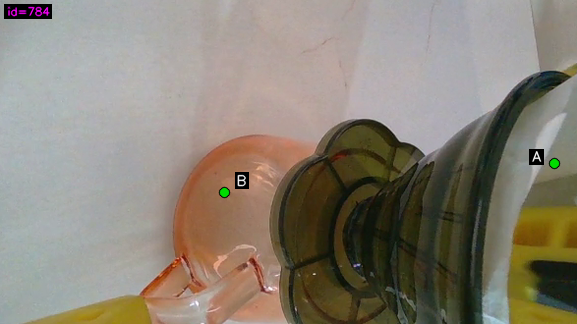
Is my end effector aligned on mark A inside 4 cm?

No.

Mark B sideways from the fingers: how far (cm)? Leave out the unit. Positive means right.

-5

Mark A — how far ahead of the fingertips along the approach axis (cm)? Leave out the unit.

3

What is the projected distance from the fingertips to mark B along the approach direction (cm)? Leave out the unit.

12

